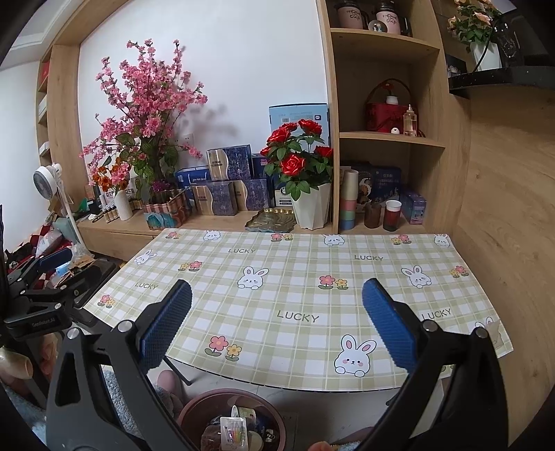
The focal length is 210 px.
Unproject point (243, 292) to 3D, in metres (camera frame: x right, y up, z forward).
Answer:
(-0.091, -0.185, 0.540)

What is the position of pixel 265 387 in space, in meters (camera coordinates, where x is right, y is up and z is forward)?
(-0.052, -0.676, 0.681)

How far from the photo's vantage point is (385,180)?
94.0 cm

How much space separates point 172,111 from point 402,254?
4.451ft

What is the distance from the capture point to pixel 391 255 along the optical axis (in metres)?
0.618

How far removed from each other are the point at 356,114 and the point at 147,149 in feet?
3.628

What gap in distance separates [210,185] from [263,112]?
46.3 cm

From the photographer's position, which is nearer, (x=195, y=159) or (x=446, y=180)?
(x=446, y=180)

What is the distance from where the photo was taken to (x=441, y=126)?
56.1cm

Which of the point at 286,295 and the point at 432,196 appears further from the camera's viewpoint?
the point at 432,196

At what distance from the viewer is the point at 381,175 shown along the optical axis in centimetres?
93.3

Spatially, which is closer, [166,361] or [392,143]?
[166,361]

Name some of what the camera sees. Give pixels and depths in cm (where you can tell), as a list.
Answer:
- round brown bin (205, 402)
- trash (236, 426)
- checked tablecloth (298, 288): 54.2 cm

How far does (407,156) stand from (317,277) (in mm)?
805

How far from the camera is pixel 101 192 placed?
4.448 feet

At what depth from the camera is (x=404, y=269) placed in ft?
1.798

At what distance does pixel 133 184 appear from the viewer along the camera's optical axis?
49.29 inches

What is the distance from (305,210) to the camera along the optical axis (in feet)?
2.695
